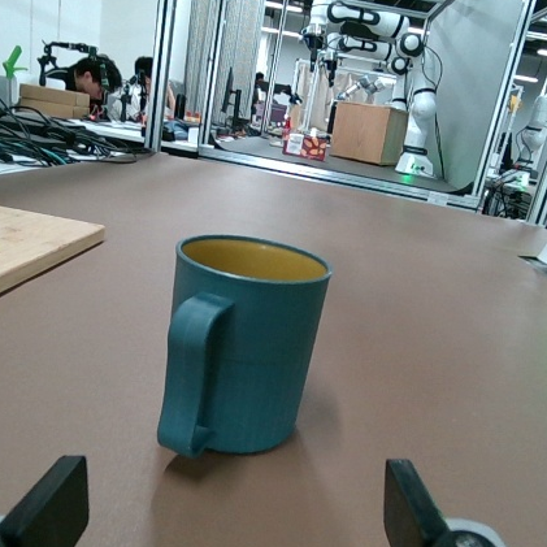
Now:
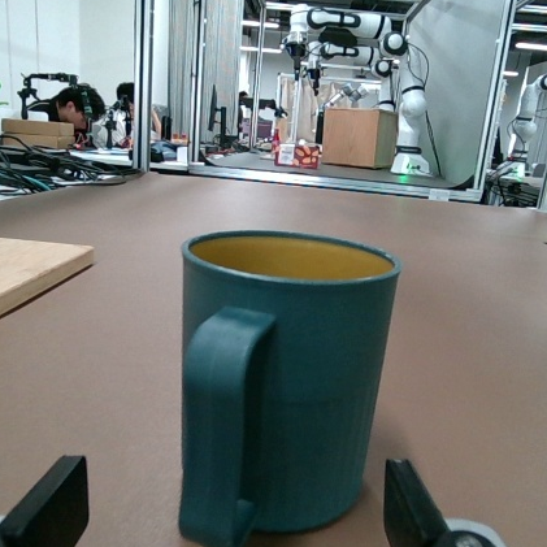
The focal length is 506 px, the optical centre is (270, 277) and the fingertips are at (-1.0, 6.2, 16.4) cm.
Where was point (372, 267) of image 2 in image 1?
[311, 272]
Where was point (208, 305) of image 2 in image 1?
[189, 289]
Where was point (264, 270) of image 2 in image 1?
[230, 269]
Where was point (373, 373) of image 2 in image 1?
[304, 348]
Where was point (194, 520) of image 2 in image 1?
[167, 430]
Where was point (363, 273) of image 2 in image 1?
[301, 276]
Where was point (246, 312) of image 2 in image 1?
[214, 296]
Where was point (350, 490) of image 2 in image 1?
[280, 429]
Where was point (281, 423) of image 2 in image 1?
[233, 375]
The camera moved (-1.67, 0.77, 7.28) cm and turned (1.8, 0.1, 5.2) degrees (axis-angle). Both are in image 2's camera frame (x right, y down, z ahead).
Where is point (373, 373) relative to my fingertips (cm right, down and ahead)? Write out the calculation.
Match in image 1: (304, 348)
Lens distortion: small
Without the rotation = (304, 348) rotated by (-1.8, -0.1, -5.2) degrees = (310, 361)
Disparity in x = 310 − 373 = -63 px
Pixels from centre = 310 − 270 = 40 px
Depth = (focal length × move right − pixels from centre × move ahead) ÷ disparity = (506 × (-1.67) − 40 × 7.28) ÷ (-63) = (-845.02 − 291.2) ÷ (-63) = -1136.22 ÷ (-63) = 18.0 cm
Right of the camera = (x − centre x) × depth ÷ focal length = (373 − 270) × 18.0 ÷ 506 = 3.7 cm
Down from the camera = (y − centre y) × depth ÷ focal length = (373 − 277) × 18.0 ÷ 506 = 3.4 cm
Offset = (right, down, depth) − fingertips = (3.7, 3.4, 18.0) − (-1.0, 6.2, 16.4) = (4.7, -2.8, 1.6) cm
Would closing now pinch that exact spot? no
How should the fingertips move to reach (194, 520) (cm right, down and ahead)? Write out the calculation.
Match in image 1: (167, 430)
Lens distortion: small
Without the rotation = (167, 430) rotated by (-1.8, -0.1, -5.2) degrees = (180, 456)
Disparity in y = 456 − 520 = -64 px
Pixels from centre = 456 − 277 = 179 px
Depth = (focal length × move down − pixels from centre × move ahead) ÷ disparity = (506 × 0.77 − 179 × 7.28) ÷ (-64) = (389.62 − 1303.12) ÷ (-64) = -913.5 ÷ (-64) = 14.3 cm
Right of the camera = (x − centre x) × depth ÷ focal length = (194 − 270) × 14.3 ÷ 506 = -2.1 cm
Down from the camera = (y − centre y) × depth ÷ focal length = (520 − 277) × 14.3 ÷ 506 = 6.9 cm
Offset = (right, down, depth) − fingertips = (-2.1, 6.9, 14.3) − (-1.0, 6.2, 16.4) = (-1.1, 0.7, -2.1) cm
Would closing now pinch that exact spot? yes
